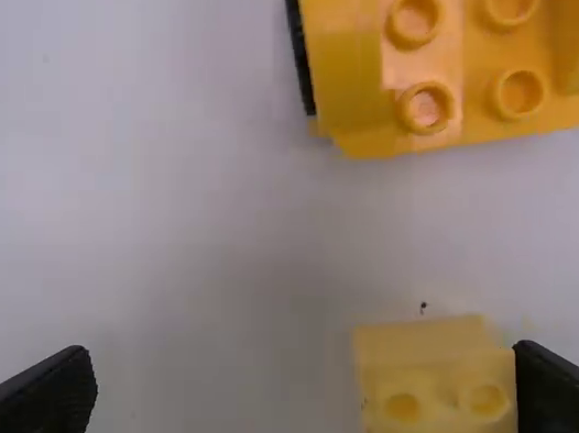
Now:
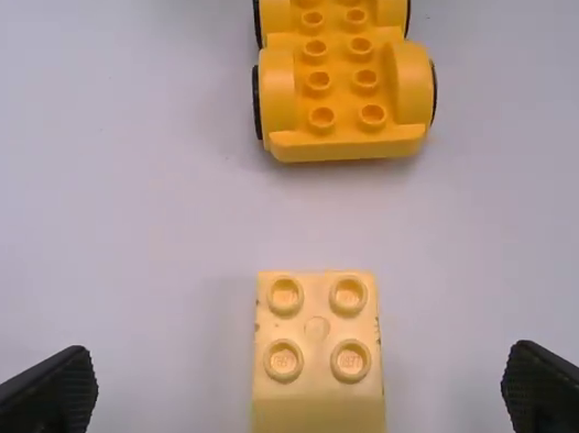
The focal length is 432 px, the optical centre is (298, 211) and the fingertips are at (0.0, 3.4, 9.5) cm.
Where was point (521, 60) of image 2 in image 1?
out of view
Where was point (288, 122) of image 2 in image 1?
[364, 114]
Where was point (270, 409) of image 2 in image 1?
out of view
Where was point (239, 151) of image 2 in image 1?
[276, 116]
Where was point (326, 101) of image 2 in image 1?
[428, 55]
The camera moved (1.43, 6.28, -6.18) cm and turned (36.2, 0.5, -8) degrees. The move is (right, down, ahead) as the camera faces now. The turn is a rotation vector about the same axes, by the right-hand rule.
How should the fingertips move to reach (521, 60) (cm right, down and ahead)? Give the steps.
Match in image 1: out of view, so can't triangulate
Estimated depth ~ 17.7 cm
Right of the camera = (x - centre x) * depth / focal length = (521 - 298) * 17.7 / 432 = 9.1 cm
Down from the camera = (y - centre y) * depth / focal length = (60 - 211) * 17.7 / 432 = -6.2 cm
Offset = (right, down, depth) - fingertips = (9.1, -6.2, 17.7) - (0.0, 3.4, 9.5) = (9.1, -9.6, 8.2) cm
Would the fingertips close on that exact spot? no
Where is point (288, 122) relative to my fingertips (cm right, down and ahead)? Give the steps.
Match in image 1: (364, 114)
Lens distortion: small
Without the rotation = (364, 114) rotated by (-36.2, -0.5, 8) degrees = (358, 409)
Shift in y = 409 - 122 = 287 px
Pixels from centre = 409 - 211 = 198 px
Depth = (focal length * move down - pixels from centre * move ahead) / shift = (432 * 6.28 - 198 * (-6.18)) / 287 = (2712.96 - (-1223.64)) / 287 = 3936.6 / 287 = 13.7 cm
Right of the camera = (x - centre x) * depth / focal length = (288 - 298) * 13.7 / 432 = -0.3 cm
Down from the camera = (y - centre y) * depth / focal length = (122 - 211) * 13.7 / 432 = -2.8 cm
Offset = (right, down, depth) - fingertips = (-0.3, -2.8, 13.7) - (0.0, 3.4, 9.5) = (-0.3, -6.2, 4.2) cm
Would the fingertips close on that exact spot? no
